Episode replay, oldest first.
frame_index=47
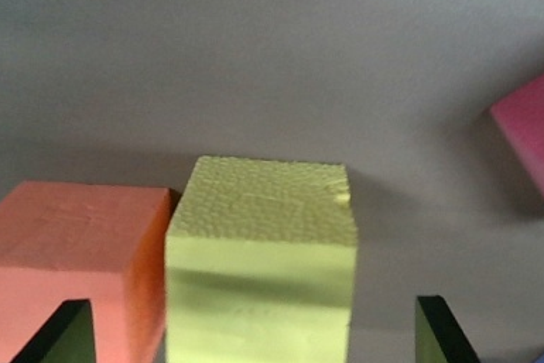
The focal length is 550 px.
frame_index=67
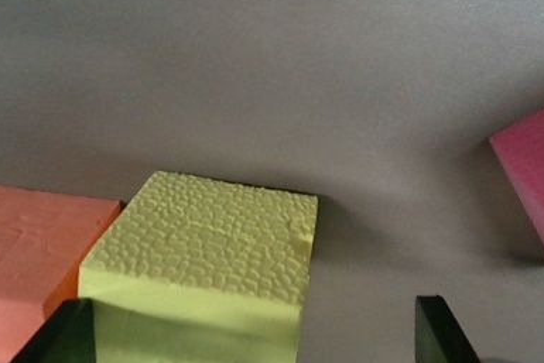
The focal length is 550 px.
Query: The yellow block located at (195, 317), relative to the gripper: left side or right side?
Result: left
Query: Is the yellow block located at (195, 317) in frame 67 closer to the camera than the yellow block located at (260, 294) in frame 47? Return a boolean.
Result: true
